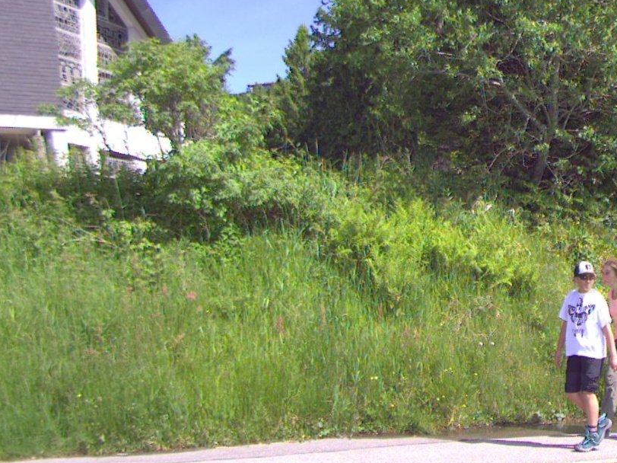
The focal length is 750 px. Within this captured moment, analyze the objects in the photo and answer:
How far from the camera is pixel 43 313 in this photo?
27.3ft

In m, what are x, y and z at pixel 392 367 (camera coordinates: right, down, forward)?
(0.91, 1.42, 8.12)

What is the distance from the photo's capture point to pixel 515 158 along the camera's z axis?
12722 millimetres

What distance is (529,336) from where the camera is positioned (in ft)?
29.2

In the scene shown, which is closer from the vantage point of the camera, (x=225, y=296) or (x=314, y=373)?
(x=314, y=373)

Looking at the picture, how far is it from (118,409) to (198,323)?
139 cm

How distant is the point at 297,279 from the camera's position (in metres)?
9.20

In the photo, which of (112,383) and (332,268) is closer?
(112,383)

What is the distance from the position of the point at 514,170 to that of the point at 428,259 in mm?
3775

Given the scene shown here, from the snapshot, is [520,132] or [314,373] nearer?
[314,373]

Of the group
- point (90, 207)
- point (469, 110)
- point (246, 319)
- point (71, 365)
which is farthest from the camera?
point (469, 110)

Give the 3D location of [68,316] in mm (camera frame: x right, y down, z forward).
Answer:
(-2359, 840, 8228)

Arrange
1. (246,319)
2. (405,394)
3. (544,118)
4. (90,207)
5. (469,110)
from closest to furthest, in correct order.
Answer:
(405,394) < (246,319) < (90,207) < (469,110) < (544,118)

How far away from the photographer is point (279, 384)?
7.71 m

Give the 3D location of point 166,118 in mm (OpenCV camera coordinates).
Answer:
(-1605, -1265, 9522)

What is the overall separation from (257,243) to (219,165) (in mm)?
1050

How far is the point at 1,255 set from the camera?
9.01 metres

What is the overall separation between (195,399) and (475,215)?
492 centimetres

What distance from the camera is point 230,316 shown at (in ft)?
28.6

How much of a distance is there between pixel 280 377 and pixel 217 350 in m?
0.83

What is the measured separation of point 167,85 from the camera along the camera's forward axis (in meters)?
9.71

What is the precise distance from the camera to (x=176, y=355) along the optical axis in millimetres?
8146

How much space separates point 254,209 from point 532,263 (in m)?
3.77
